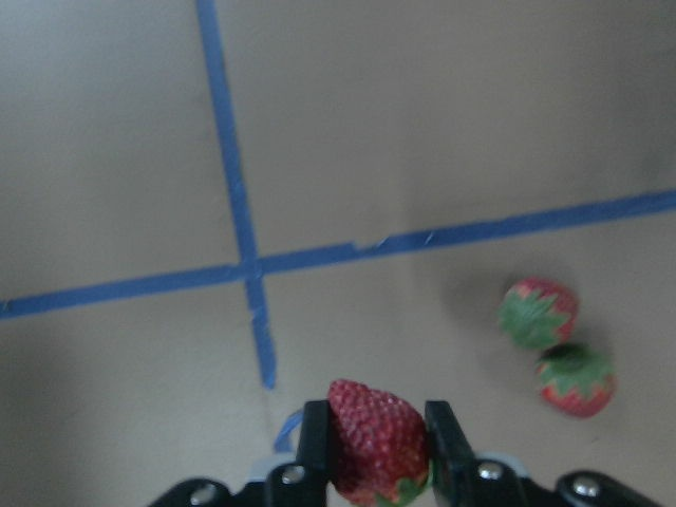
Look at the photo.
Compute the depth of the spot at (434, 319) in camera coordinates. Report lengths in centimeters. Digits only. 24
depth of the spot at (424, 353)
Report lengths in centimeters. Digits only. 24
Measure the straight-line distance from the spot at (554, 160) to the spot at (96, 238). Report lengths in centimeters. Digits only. 23
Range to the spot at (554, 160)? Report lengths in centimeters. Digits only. 23
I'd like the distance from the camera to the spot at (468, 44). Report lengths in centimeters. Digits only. 23
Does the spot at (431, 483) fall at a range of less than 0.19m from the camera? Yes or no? Yes.
